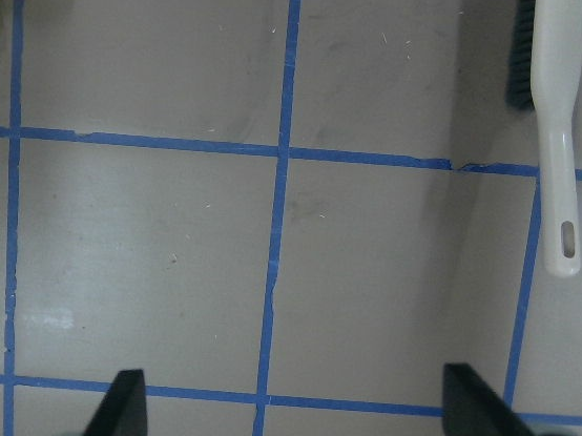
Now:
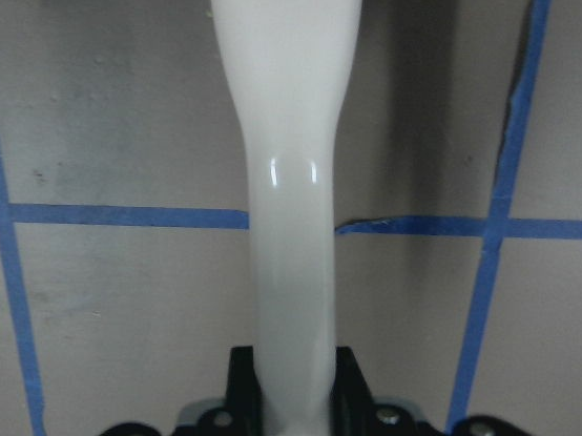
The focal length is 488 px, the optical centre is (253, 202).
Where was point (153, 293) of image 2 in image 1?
[357, 204]
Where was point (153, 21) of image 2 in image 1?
[381, 59]
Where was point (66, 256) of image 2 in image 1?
[313, 179]
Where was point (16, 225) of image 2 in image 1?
[289, 160]
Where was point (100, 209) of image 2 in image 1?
[337, 153]
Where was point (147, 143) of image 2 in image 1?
[368, 118]
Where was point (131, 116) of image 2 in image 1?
[362, 103]
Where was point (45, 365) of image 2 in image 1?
[284, 250]
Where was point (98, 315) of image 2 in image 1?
[323, 217]
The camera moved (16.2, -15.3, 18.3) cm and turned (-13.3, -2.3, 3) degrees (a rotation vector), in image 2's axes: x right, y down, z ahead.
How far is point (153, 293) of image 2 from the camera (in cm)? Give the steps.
In image 1: (357, 204)
Lens distortion: small
With the camera's turn undone = (357, 204) rotated by (13.3, 2.3, -3) degrees = (378, 82)
Shift in x = 378 - 153 = 225 px
Pixels from centre = 378 - 253 = 125 px
Depth = (focal length * move right - pixels from centre * move ahead) / shift = (488 * 16.2 - 125 * 18.3) / 225 = (7905.6 - 2287.5) / 225 = 5618.1 / 225 = 25.0 cm
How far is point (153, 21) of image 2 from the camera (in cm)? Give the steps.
In image 1: (381, 59)
Lens distortion: small
With the camera's turn undone = (381, 59) rotated by (13.3, 2.3, -3) degrees = (405, -86)
Shift in x = 405 - 153 = 252 px
Pixels from centre = 405 - 253 = 152 px
Depth = (focal length * move right - pixels from centre * move ahead) / shift = (488 * 16.2 - 152 * 18.3) / 252 = (7905.6 - 2781.6) / 252 = 5124 / 252 = 20.3 cm
